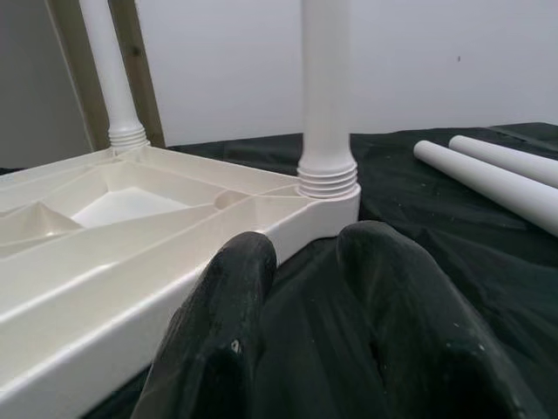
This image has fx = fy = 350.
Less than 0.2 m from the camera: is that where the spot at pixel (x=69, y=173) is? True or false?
False.
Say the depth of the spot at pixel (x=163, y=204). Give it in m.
0.367 m.
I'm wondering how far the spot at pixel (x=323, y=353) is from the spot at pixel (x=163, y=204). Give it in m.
0.252 m.
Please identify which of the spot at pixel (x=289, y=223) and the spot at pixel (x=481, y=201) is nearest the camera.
The spot at pixel (x=289, y=223).
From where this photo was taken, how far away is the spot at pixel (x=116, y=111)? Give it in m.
0.470 m.
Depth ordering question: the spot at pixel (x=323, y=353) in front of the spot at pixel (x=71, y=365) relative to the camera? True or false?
False.
